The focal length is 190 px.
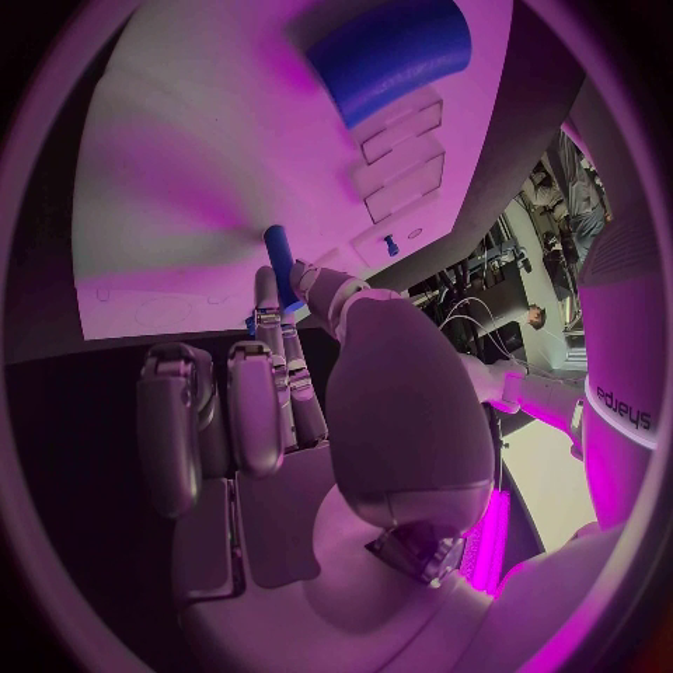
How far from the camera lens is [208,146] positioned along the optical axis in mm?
62

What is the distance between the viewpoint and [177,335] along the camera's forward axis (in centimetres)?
21.4

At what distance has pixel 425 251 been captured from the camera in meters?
0.358

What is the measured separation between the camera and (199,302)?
0.176m

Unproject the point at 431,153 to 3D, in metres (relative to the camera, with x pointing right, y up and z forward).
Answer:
(0.066, 0.097, 0.094)

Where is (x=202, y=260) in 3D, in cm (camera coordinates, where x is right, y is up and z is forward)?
(-10.6, 4.9, 12.8)

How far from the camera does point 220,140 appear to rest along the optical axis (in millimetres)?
63

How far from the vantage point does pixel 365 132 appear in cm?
8.3

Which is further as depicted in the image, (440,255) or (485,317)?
(485,317)

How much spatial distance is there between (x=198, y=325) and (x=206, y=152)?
0.208m

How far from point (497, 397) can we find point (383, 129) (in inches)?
21.12

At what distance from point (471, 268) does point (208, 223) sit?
5.182ft

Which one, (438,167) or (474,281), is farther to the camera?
(474,281)

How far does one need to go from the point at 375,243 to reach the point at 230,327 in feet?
0.782

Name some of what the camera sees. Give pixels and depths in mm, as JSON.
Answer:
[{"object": "board", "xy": [182, 184], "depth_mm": 70}]

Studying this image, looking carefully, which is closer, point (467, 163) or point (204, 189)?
point (204, 189)

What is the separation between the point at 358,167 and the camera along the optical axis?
0.117m

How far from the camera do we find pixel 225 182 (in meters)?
0.085
